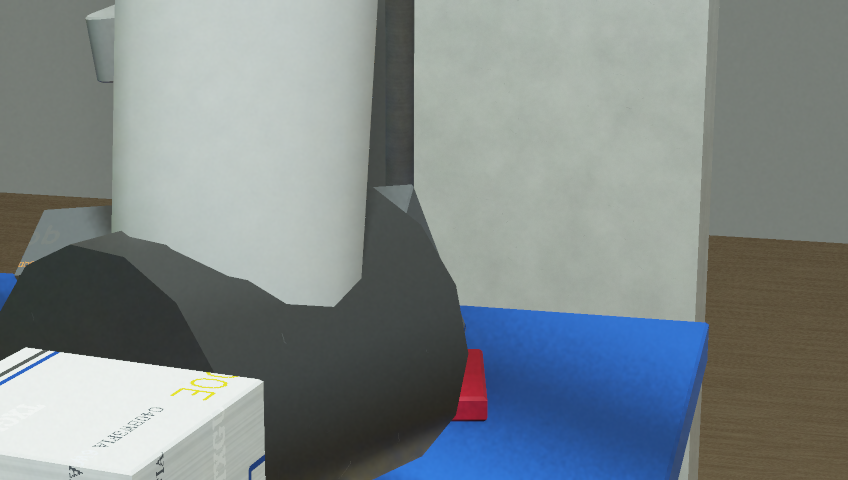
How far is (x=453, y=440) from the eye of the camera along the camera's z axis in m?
1.01

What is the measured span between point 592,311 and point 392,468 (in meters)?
1.44

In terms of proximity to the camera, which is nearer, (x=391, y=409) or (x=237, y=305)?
(x=237, y=305)

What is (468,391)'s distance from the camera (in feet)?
3.43

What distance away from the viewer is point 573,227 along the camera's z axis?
2.02 m

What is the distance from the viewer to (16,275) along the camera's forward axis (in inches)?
31.73

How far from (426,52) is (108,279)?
148.4 cm

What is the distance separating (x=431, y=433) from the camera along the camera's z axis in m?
0.62

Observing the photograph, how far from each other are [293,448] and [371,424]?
0.04m

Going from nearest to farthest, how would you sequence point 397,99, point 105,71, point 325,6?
point 325,6
point 105,71
point 397,99

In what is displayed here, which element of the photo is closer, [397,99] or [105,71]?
[105,71]

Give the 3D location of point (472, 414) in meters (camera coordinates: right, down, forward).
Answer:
(0.027, 0.098, 1.039)

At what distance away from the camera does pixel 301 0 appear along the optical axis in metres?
0.53

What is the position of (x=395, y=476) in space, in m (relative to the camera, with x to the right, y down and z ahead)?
(-0.015, 0.123, 0.965)

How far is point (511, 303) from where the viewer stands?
6.765 ft

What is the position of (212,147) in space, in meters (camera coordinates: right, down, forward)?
(-0.061, -0.027, 0.538)

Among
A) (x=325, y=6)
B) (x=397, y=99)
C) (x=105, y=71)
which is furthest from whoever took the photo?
(x=397, y=99)

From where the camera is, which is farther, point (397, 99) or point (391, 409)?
point (397, 99)

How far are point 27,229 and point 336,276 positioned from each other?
463.5 centimetres

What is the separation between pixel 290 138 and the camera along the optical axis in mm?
540

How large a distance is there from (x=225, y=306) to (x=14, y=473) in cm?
12.0

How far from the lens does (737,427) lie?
364.1 cm

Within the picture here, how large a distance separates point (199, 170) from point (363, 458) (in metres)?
0.11
